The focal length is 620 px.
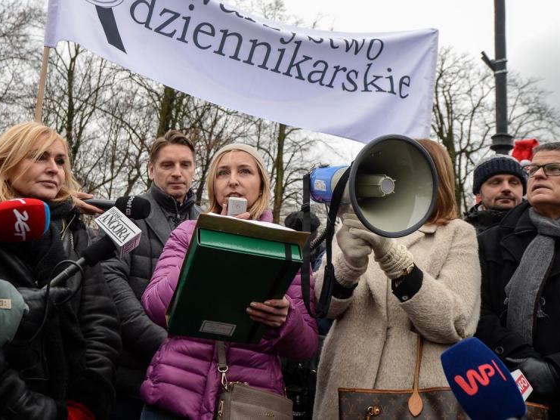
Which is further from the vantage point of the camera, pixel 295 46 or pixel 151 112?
pixel 151 112

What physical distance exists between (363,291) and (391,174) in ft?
1.80

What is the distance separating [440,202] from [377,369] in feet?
2.53

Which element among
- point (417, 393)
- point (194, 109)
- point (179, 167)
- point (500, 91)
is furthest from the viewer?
point (194, 109)

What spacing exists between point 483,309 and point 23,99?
15195 mm

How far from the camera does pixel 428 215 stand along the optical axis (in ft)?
6.96

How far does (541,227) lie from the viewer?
2.99 m

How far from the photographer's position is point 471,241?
103 inches

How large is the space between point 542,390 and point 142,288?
1.97m

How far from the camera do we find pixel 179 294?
6.90 ft

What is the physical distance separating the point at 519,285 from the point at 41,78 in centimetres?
266

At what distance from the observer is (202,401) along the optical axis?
245 cm

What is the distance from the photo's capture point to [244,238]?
206cm

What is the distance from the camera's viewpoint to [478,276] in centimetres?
256

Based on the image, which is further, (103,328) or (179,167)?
(179,167)

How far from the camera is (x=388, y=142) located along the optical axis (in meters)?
2.18

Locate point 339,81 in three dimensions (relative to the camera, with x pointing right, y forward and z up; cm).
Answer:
(46, 477, 98)

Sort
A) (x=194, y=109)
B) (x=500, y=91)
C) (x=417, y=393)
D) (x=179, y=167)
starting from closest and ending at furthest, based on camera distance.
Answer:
(x=417, y=393)
(x=179, y=167)
(x=500, y=91)
(x=194, y=109)

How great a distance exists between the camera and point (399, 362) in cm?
239

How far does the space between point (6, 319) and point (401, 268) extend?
1.34m

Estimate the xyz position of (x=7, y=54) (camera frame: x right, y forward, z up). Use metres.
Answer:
(-7.05, 15.84, 4.05)

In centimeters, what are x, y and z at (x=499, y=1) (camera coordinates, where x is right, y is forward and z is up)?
(208, 593, 198)

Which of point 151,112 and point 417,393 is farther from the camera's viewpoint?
point 151,112
